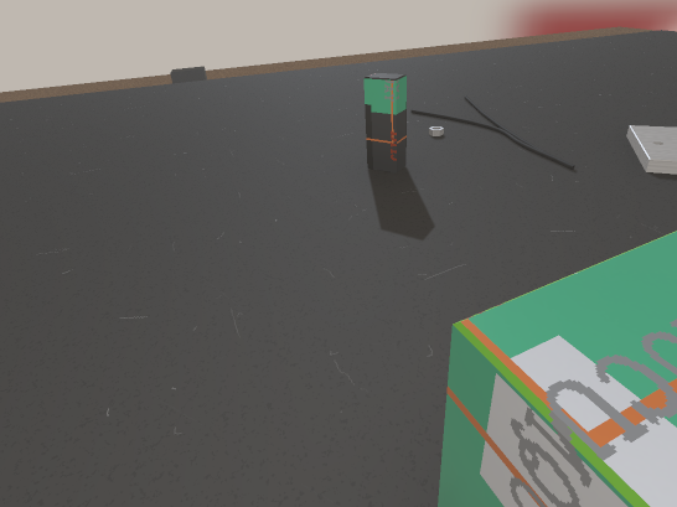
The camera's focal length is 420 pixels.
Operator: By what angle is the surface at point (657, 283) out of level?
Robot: Approx. 0°.
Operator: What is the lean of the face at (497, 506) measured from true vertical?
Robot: Approx. 0°.
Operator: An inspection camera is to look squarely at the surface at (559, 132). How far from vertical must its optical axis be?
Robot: Approx. 0°.
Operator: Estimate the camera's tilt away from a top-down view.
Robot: Approx. 56°.
